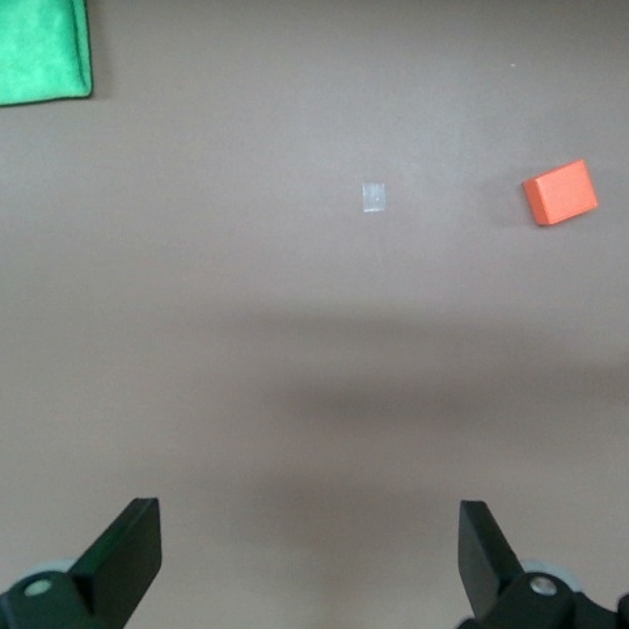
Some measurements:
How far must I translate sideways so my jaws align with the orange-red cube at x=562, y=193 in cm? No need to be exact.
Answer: 23 cm to the right
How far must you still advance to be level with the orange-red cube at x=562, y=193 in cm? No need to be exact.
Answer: 35 cm
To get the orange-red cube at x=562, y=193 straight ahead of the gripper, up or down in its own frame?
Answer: up
